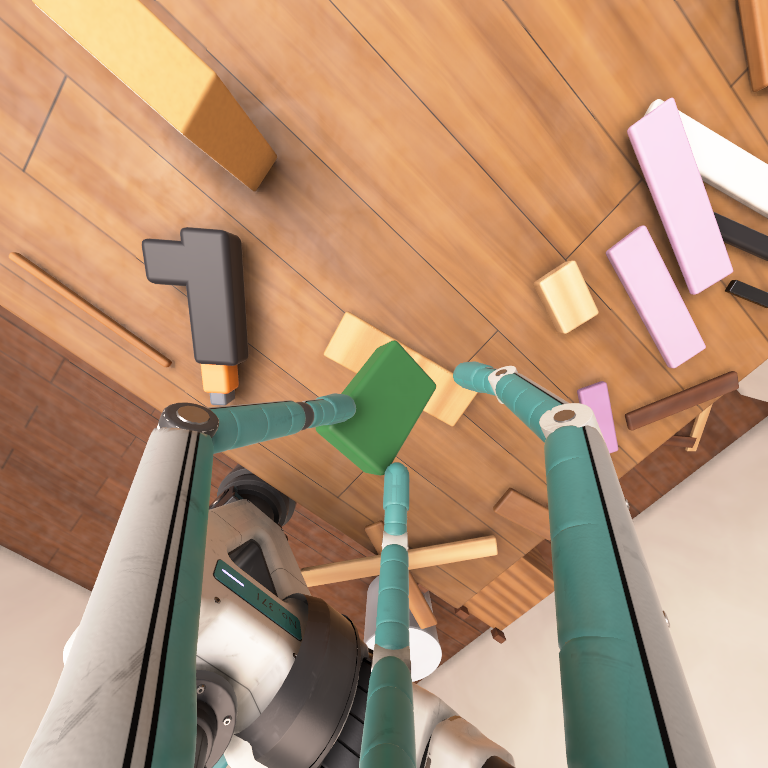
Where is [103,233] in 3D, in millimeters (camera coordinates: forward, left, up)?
(374, 352, 189)

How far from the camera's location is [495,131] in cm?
34.8

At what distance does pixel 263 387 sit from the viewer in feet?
1.425

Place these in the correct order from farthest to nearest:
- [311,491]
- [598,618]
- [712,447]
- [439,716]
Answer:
[712,447] → [311,491] → [439,716] → [598,618]

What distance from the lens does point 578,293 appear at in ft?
1.248

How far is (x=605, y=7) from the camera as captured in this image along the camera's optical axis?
1.040 feet

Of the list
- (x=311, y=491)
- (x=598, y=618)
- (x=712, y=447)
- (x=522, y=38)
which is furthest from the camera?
(x=712, y=447)

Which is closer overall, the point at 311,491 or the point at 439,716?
the point at 439,716

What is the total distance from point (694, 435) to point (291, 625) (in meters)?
1.731

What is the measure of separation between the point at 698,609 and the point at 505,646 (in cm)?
84.8

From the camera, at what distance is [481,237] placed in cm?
38.0

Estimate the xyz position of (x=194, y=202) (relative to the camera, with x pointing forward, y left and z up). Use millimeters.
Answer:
(365, 232, 222)

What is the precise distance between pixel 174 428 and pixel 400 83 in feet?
1.437

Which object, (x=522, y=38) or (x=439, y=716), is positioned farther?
(x=522, y=38)

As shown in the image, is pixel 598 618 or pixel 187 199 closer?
pixel 598 618

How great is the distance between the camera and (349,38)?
0.322 metres

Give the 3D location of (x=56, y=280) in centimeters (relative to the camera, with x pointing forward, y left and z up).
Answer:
(38.5, 42.2, 13.4)

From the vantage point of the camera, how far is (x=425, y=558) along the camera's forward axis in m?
0.506

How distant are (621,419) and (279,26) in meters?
0.659

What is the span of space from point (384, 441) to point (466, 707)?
81.02 inches

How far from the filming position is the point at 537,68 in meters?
0.331

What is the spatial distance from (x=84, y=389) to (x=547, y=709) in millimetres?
2306

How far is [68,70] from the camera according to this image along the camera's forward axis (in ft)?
1.073
